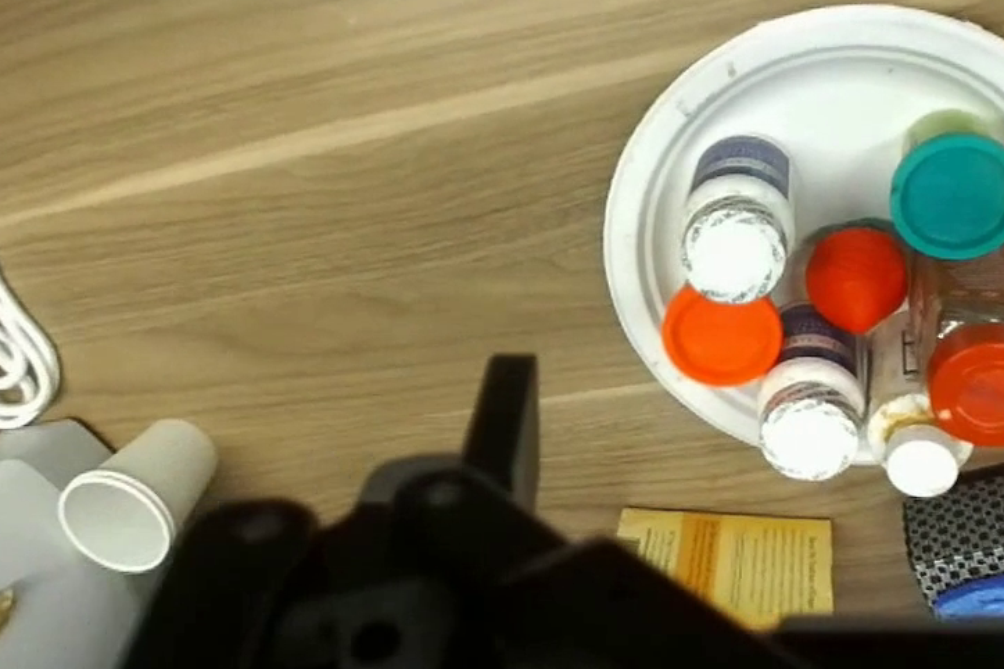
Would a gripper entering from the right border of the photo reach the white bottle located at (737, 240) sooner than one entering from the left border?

yes

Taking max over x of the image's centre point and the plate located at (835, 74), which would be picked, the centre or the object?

the object

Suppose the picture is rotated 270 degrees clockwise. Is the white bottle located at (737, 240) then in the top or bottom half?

top

